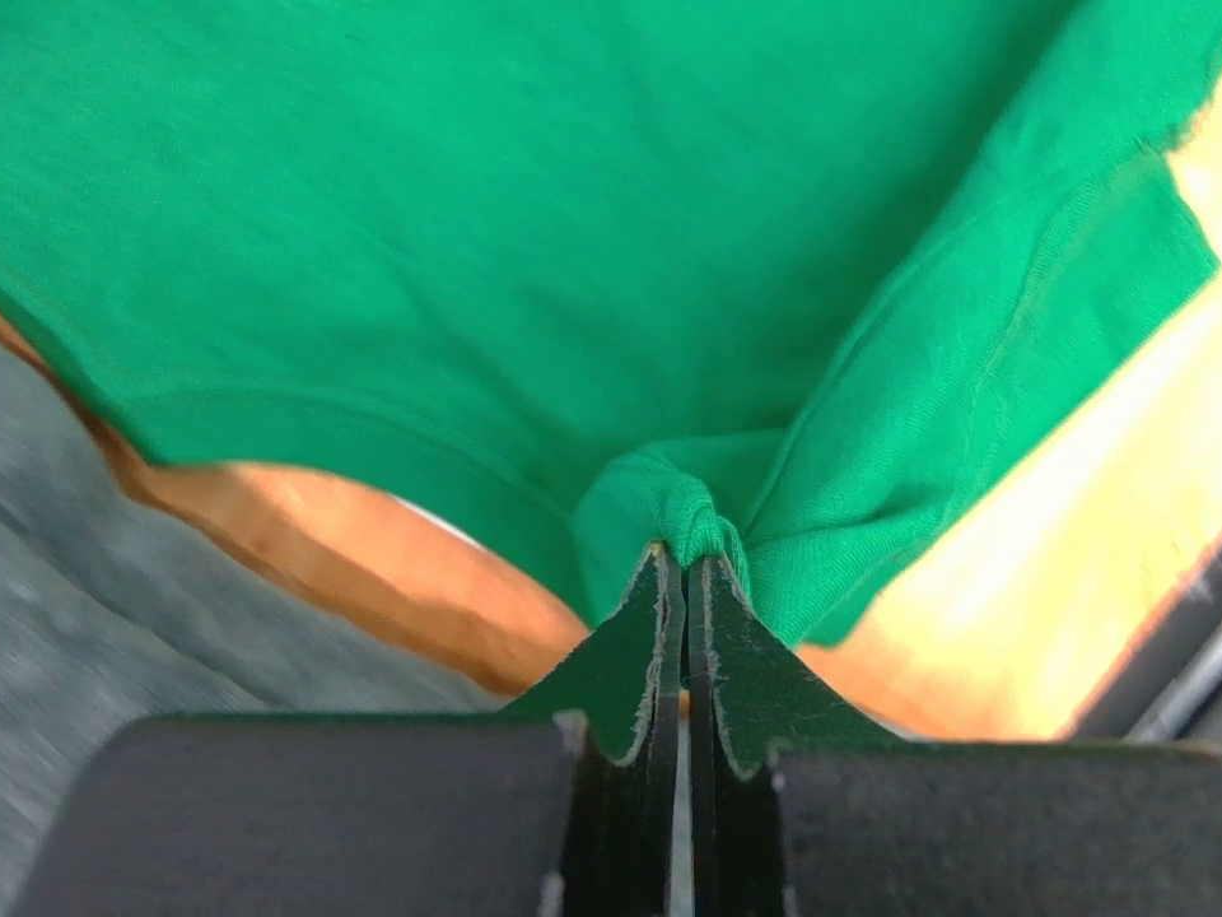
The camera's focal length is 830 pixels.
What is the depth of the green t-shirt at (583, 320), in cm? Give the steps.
True size ≈ 33.1 cm
Endpoints: (12, 320), (1161, 320)
Size in the image = 1161 - 12 = 1149 px
Depth = focal length · true size / size in the image = 830 · 33.1 / 1149 = 23.9 cm
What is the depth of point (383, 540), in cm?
25.3
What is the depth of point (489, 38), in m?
0.222
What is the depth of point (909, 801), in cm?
3.2
